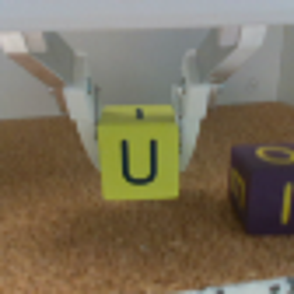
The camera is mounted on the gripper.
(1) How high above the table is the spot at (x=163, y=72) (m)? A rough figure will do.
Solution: Its height is 0.04 m.
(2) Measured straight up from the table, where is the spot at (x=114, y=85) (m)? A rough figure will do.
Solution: Its height is 0.03 m.
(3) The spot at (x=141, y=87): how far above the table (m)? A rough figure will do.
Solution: Its height is 0.02 m.
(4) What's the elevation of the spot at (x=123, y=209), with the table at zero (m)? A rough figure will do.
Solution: Its height is 0.00 m.
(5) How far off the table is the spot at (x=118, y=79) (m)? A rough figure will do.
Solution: It's 0.03 m up.
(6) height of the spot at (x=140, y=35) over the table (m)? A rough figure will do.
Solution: Its height is 0.08 m.
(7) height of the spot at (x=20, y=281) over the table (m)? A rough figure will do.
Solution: Its height is 0.00 m.
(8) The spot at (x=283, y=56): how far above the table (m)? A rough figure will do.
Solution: Its height is 0.05 m.
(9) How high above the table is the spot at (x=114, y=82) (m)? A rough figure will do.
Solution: Its height is 0.03 m.
